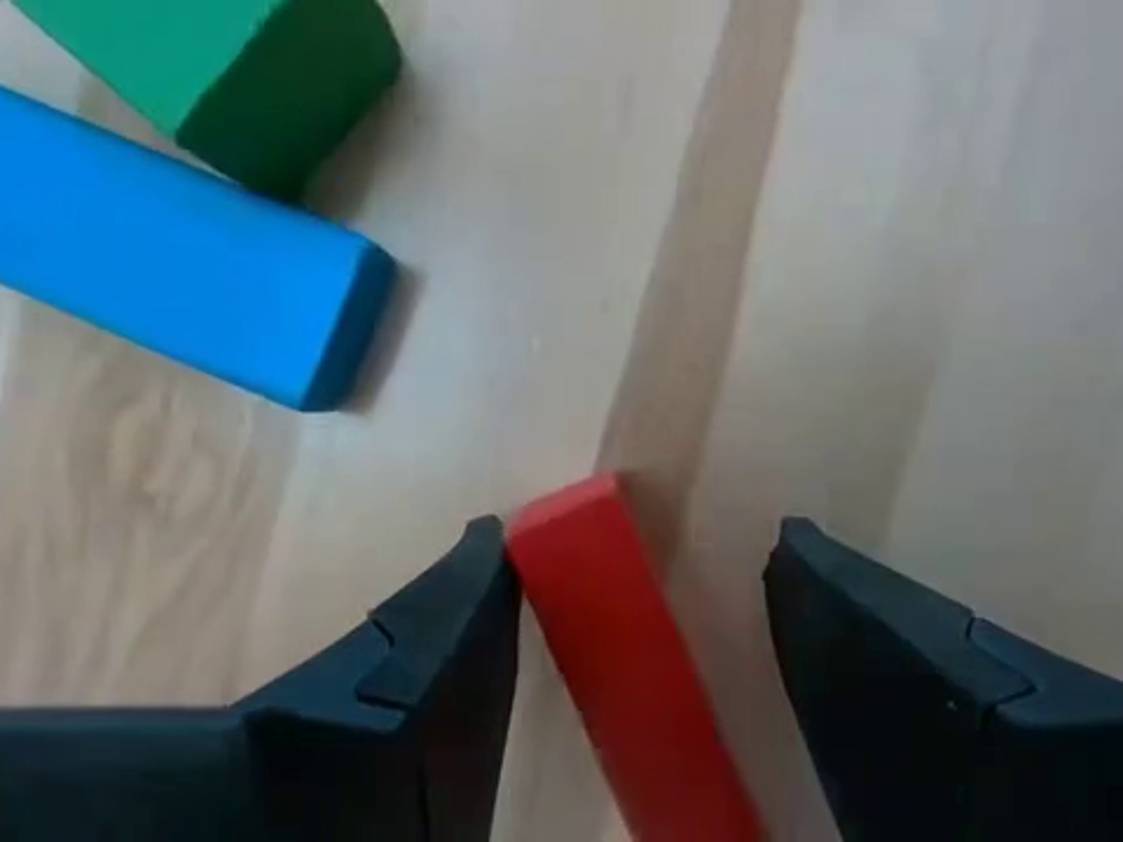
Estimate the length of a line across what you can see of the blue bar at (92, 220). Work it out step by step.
True span ≈ 2.3 cm
Edges: (57, 306), (126, 140)
Span in pixels = √((126 − 57)² + (306 − 140)²) = 180 px
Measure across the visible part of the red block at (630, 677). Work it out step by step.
True span ≈ 1.5 cm
Edges: (574, 700), (689, 654)
Span in pixels = √((689 − 574)² + (700 − 654)²) = 124 px
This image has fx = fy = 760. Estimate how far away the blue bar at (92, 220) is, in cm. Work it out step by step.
Distance from the camera = focal length × true span ÷ span in pixels = 760 × 2.3 ÷ 180 = 9.7 cm
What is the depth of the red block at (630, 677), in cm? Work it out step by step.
Distance from the camera = focal length × true span ÷ span in pixels = 760 × 1.5 ÷ 124 = 9.2 cm
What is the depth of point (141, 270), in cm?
9.6
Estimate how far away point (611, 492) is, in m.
0.09
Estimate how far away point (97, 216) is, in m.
0.10
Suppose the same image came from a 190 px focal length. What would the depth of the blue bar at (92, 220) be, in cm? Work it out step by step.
Distance from the camera = focal length × true span ÷ span in pixels = 190 × 2.3 ÷ 180 = 2.4 cm
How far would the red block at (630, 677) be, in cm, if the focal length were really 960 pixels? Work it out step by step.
Distance from the camera = focal length × true span ÷ span in pixels = 960 × 1.5 ÷ 124 = 11.6 cm
